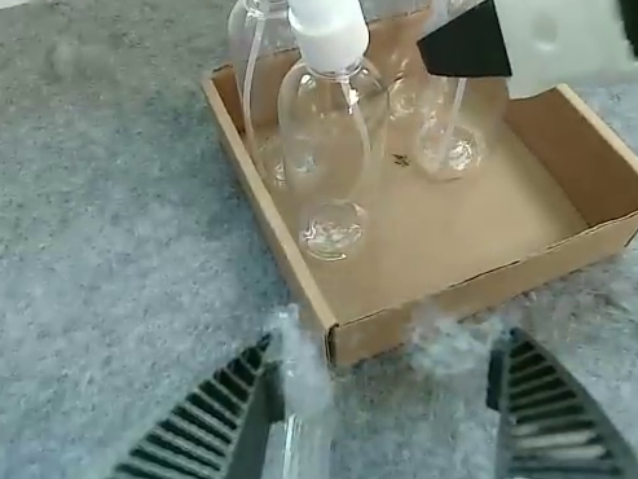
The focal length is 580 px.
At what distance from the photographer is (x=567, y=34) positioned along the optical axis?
0.143 m

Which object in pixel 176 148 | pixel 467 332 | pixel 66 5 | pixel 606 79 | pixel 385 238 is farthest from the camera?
pixel 66 5

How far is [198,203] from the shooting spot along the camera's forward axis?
29.5 centimetres

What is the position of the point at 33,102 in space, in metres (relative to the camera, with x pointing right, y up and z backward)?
(-0.165, 0.078, -0.340)

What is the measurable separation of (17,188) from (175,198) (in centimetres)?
8.3

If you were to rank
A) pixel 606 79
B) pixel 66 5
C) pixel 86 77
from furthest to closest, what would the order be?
1. pixel 66 5
2. pixel 86 77
3. pixel 606 79

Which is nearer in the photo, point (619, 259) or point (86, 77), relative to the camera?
point (619, 259)

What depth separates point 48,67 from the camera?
35.8 centimetres

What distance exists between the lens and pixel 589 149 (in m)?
0.265

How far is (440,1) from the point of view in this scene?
0.256 m

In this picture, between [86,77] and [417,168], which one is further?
[86,77]

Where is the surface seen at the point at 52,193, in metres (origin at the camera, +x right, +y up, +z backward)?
(-0.137, 0.023, -0.301)

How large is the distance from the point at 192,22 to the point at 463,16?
24.7cm

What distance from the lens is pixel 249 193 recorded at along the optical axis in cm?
27.0

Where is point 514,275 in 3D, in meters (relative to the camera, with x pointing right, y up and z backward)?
(0.078, -0.014, -0.234)

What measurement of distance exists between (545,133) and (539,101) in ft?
0.052

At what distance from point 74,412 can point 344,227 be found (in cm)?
14.3

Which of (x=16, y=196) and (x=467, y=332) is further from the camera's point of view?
(x=16, y=196)

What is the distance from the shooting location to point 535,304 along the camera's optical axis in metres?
0.258

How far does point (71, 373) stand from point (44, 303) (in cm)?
3.9

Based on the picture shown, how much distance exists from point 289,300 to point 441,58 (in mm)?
121

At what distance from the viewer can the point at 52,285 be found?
0.270 meters

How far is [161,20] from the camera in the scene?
38.1cm
